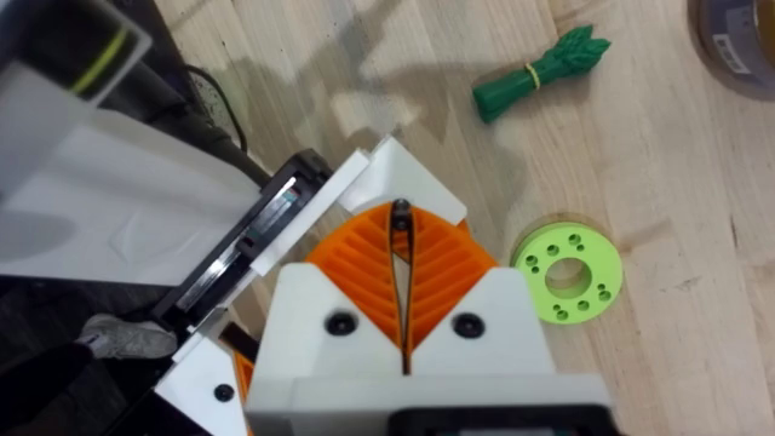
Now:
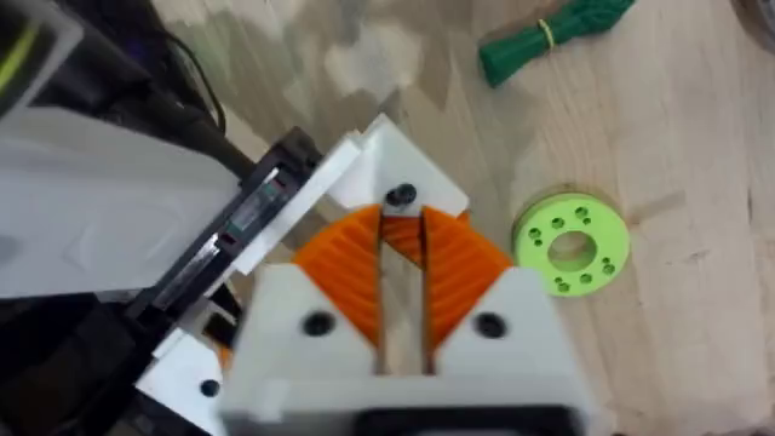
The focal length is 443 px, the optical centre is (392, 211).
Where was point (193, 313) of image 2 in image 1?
[211, 319]
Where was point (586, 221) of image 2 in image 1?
[580, 247]
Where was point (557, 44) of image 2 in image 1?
[543, 84]
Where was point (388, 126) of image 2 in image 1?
[394, 142]
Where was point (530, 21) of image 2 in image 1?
[518, 65]
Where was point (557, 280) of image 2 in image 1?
[556, 307]
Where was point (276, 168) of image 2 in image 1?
[293, 178]
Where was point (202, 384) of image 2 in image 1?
[217, 389]
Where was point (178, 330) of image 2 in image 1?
[197, 334]
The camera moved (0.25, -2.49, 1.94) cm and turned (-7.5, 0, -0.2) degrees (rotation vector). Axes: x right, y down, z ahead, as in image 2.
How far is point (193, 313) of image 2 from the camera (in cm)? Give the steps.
Same point in image 1: (211, 319)
Lens distortion: small
Without the rotation = (211, 319) rotated by (7.5, 0, 0.2) degrees = (215, 259)
Parallax in y = 259 - 313 = -54 px
Pixels from centre = 259 - 211 = 48 px
Depth = (focal length × move down - pixels from centre × move ahead) / parallax = (443 × (-2.49) - 48 × 1.94) / (-54) = (-1103.07 - 93.12) / (-54) = -1196.19 / (-54) = 22.2 cm
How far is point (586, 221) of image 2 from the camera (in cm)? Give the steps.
Same point in image 1: (580, 247)
Lens distortion: small
Without the rotation = (580, 247) rotated by (7.5, 0, 0.2) degrees = (580, 190)
Parallax in y = 190 - 221 = -31 px
Pixels from centre = 190 - 211 = -21 px
Depth = (focal length × move down - pixels from centre × move ahead) / parallax = (443 × (-2.49) - (-21) × 1.94) / (-31) = (-1103.07 - (-40.74)) / (-31) = -1062.33 / (-31) = 34.3 cm
